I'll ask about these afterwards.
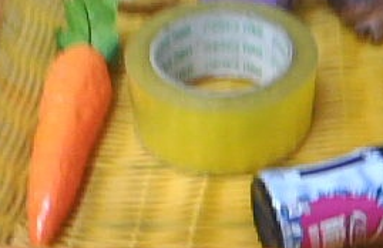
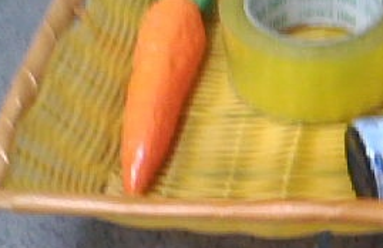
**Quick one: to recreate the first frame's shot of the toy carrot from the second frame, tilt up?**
yes

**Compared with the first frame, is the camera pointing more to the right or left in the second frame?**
left

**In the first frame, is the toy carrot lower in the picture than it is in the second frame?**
yes

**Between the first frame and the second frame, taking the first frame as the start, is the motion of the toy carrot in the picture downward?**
no

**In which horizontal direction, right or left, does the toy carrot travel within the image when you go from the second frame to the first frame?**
left

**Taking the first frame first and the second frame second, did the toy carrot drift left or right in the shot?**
right

